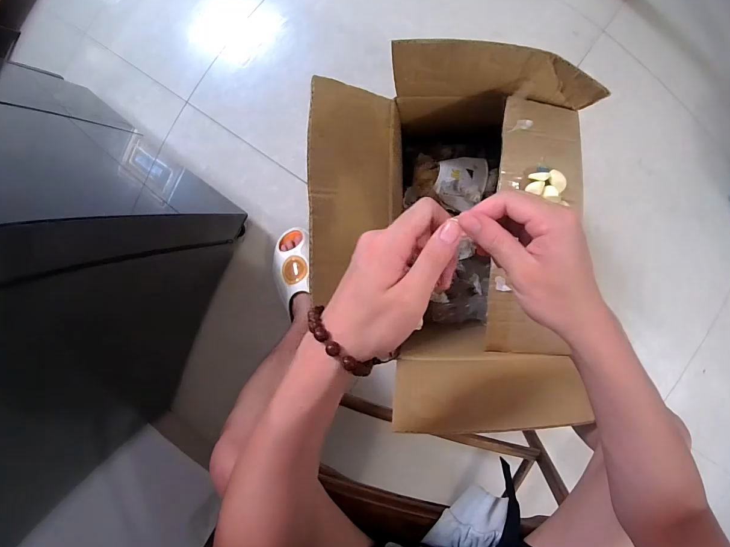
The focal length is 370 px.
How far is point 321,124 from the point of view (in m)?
0.398

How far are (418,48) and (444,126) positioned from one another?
0.228m

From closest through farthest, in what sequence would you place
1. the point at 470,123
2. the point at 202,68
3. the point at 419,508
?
the point at 419,508
the point at 470,123
the point at 202,68

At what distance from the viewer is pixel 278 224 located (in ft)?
2.788

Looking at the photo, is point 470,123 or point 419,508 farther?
point 470,123

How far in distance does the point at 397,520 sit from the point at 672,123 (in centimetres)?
111.2

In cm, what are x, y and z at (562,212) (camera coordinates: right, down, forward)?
(13.2, -4.3, 22.4)

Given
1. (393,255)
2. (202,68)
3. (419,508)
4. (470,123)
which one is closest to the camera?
(393,255)

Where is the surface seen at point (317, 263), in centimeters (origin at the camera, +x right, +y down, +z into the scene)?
(-5.3, -1.1, 40.9)

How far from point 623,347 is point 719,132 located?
1.054 m

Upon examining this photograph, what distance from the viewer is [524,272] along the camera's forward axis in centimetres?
23.9

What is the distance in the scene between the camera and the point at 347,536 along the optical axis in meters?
0.358

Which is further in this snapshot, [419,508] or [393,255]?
[419,508]

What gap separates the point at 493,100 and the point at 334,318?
1.349 ft

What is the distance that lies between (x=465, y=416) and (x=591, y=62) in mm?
861

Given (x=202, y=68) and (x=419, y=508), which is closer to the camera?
(x=419, y=508)

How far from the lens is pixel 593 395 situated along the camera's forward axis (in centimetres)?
24.8

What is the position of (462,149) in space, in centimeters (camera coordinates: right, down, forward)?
(16.7, -22.2, 61.5)

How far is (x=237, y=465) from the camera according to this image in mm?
269

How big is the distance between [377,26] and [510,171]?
0.600 m

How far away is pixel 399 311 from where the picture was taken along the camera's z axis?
0.811 ft

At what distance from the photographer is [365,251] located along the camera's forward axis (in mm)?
268

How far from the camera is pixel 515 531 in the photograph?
400mm
